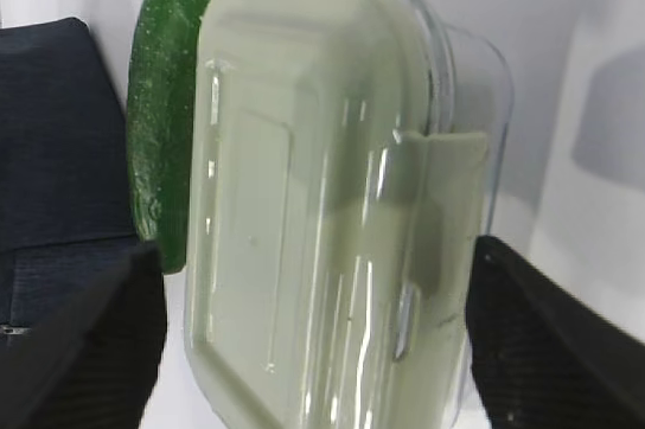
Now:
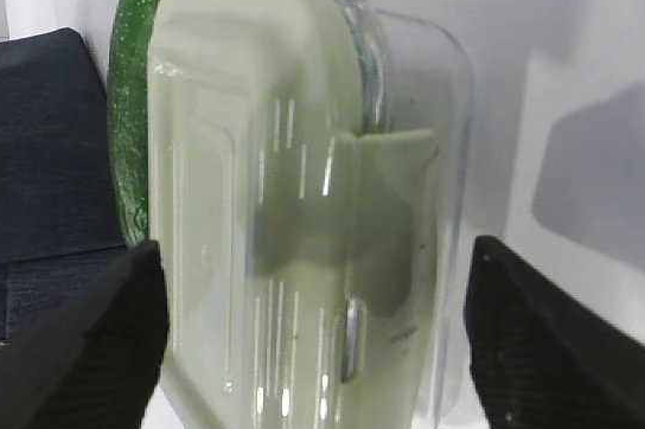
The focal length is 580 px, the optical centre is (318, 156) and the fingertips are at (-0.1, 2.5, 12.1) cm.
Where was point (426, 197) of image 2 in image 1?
[475, 194]
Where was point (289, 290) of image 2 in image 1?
[348, 273]
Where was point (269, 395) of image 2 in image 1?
[321, 374]
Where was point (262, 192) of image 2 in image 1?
[324, 184]
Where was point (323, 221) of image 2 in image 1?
[386, 211]
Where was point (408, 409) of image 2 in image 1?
[445, 390]
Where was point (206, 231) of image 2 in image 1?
[256, 217]
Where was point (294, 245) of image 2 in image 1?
[355, 232]
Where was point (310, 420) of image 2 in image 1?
[361, 398]
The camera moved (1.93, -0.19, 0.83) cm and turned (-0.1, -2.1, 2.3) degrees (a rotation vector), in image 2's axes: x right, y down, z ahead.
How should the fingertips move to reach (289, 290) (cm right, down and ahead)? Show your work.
Same point in image 1: (348, 273)
Lens distortion: small
Without the rotation = (348, 273) rotated by (0.1, 2.1, -2.3) degrees = (374, 271)
Disparity in x = 374 − 289 = 85 px
Pixels from centre = 374 − 318 = 56 px
Depth = (focal length × move right − pixels from centre × move ahead) ÷ disparity = (580 × 1.93 − 56 × 0.83) ÷ 85 = (1119.4 − 46.48) ÷ 85 = 1072.92 ÷ 85 = 12.6 cm
Right of the camera = (x − centre x) × depth ÷ focal length = (289 − 318) × 12.6 ÷ 580 = -0.6 cm
Down from the camera = (y − centre y) × depth ÷ focal length = (290 − 156) × 12.6 ÷ 580 = 2.9 cm
Offset = (right, down, depth) − fingertips = (-0.6, 2.9, 12.6) − (-0.1, 2.5, 12.1) = (-0.5, 0.4, 0.5) cm
Would the fingertips close on that exact spot? yes
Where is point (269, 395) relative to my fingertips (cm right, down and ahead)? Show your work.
Same point in image 1: (321, 374)
Lens distortion: small
Without the rotation = (321, 374) rotated by (0.1, 2.1, -2.3) degrees = (351, 372)
Disparity in x = 351 − 269 = 82 px
Pixels from centre = 351 − 318 = 33 px
Depth = (focal length × move right − pixels from centre × move ahead) ÷ disparity = (580 × 1.93 − 33 × 0.83) ÷ 82 = (1119.4 − 27.39) ÷ 82 = 1092.01 ÷ 82 = 13.3 cm
Right of the camera = (x − centre x) × depth ÷ focal length = (269 − 318) × 13.3 ÷ 580 = -1.1 cm
Down from the camera = (y − centre y) × depth ÷ focal length = (395 − 156) × 13.3 ÷ 580 = 5.5 cm
Offset = (right, down, depth) − fingertips = (-1.1, 5.5, 13.3) − (-0.1, 2.5, 12.1) = (-1.0, 3.0, 1.2) cm
Would the fingertips close on that exact spot? no
